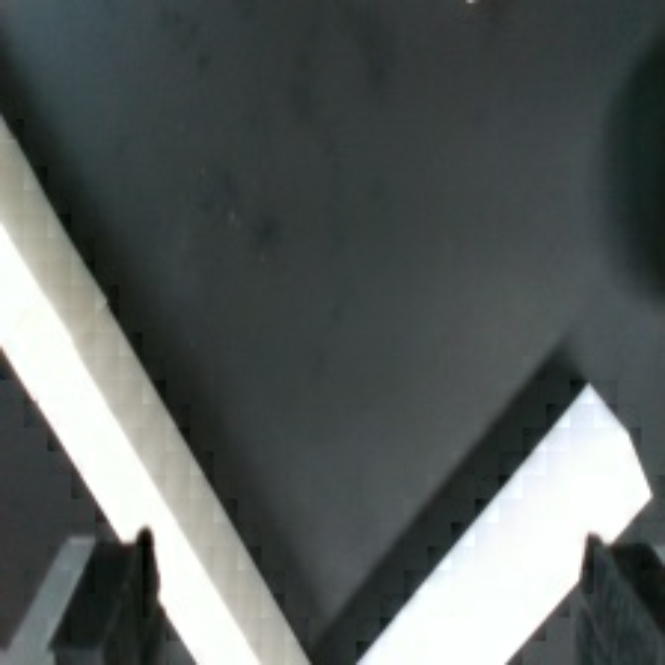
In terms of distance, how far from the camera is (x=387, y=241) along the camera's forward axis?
0.199 metres

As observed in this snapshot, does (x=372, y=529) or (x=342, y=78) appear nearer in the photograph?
(x=342, y=78)

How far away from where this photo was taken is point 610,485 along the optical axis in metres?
0.188

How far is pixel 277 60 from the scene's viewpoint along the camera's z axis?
0.608 feet

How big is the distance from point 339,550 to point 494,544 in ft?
0.231

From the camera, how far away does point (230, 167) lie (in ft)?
0.631

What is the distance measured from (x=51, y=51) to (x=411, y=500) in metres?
0.185

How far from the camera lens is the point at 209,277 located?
7.89 inches

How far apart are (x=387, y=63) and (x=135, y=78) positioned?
0.327 ft

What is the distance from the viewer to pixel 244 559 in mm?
220

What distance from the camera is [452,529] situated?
0.224 metres

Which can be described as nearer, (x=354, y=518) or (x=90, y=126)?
(x=90, y=126)

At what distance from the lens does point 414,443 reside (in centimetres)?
21.6

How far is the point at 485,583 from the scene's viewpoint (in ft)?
0.651

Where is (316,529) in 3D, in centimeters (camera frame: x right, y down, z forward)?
(-1.0, 5.4, 22.3)

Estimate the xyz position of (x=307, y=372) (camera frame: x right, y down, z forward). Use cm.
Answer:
(-1.3, 1.1, 20.9)

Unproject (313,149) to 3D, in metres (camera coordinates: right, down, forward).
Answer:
(-0.010, -0.041, 0.192)

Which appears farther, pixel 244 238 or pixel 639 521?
pixel 639 521

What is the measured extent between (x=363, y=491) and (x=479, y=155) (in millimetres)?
99

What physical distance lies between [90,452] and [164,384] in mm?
36

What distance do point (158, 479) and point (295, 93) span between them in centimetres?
10.3
